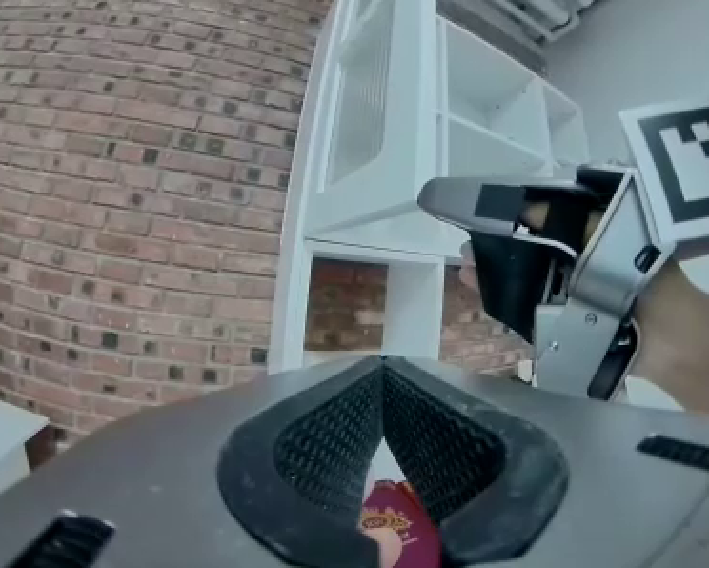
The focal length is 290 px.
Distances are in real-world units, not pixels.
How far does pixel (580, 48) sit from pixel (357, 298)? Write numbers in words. sixty-eight inches
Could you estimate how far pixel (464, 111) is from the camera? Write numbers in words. thirty-three inches
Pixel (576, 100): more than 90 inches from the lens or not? no
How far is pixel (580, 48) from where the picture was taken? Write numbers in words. thirty-six inches
